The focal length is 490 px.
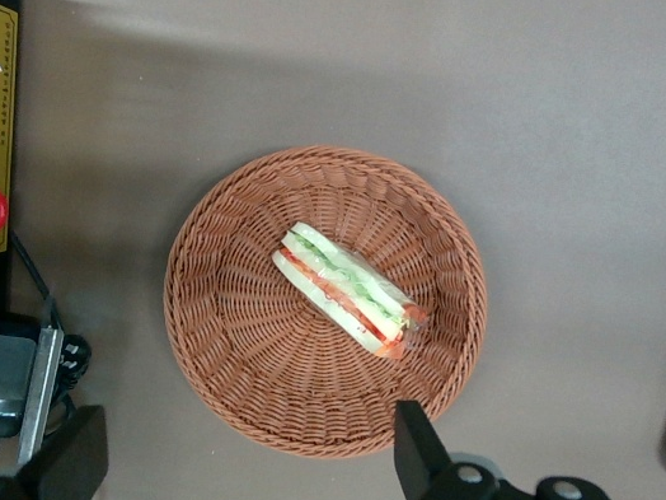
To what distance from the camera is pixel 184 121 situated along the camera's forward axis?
0.47m

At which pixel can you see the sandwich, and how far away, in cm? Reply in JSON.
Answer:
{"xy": [348, 289], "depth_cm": 39.5}

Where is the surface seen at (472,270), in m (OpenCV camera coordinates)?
(0.120, 0.018, 0.430)

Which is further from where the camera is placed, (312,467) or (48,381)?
(312,467)

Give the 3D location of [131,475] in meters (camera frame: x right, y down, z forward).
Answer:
(-0.227, 0.254, 0.555)

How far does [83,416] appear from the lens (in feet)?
0.43

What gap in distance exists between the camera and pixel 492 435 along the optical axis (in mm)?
523

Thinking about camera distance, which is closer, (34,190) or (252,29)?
(252,29)

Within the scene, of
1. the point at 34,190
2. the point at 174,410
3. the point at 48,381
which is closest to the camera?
the point at 48,381

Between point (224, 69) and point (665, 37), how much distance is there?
40.3 centimetres

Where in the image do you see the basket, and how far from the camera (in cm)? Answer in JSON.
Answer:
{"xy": [233, 309], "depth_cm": 49.2}

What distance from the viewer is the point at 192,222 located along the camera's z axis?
0.44 metres

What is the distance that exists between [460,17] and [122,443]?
56.3cm

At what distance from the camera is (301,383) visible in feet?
1.66

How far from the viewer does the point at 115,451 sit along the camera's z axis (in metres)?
0.55

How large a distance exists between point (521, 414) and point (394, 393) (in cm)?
14.0

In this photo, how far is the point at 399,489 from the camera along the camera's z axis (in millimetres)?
540

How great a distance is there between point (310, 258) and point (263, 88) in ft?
0.57

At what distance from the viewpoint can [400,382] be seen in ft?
1.61
